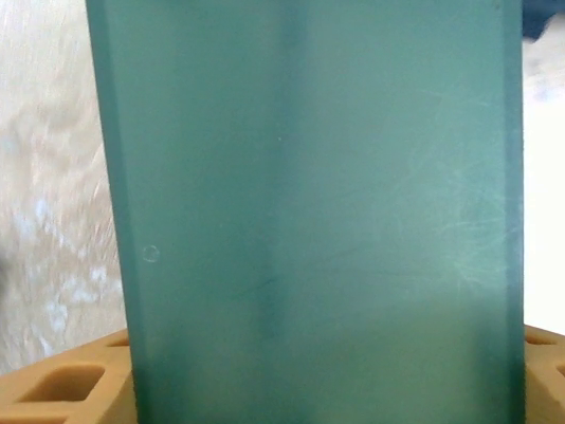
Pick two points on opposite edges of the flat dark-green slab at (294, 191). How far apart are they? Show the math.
Actual span ≈ 6.6 cm
Edge pixels: (111, 194), (521, 189)
Apparent span = √((521 − 111)² + (194 − 189)²) = 410 px
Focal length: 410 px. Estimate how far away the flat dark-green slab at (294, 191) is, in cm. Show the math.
Depth = focal length × actual span ÷ apparent span = 410 × 6.6 ÷ 410 = 6.6 cm
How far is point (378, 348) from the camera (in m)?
0.065
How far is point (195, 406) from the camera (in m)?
0.064
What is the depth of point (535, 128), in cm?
16.2
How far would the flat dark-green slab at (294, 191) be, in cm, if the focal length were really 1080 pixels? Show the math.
Depth = focal length × actual span ÷ apparent span = 1080 × 6.6 ÷ 410 = 17.4 cm
